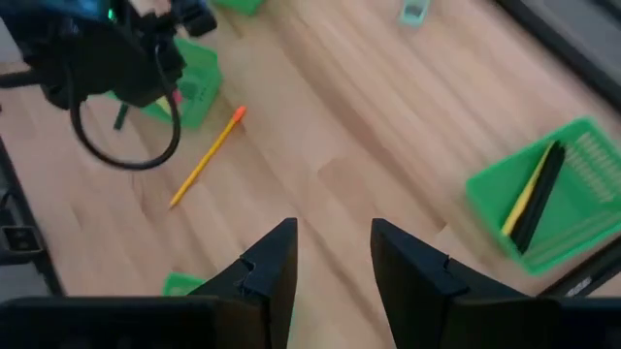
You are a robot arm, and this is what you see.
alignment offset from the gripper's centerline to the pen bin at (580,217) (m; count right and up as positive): 0.31, -0.12
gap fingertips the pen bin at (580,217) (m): 0.40
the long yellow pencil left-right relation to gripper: left
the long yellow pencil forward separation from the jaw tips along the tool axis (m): 0.36
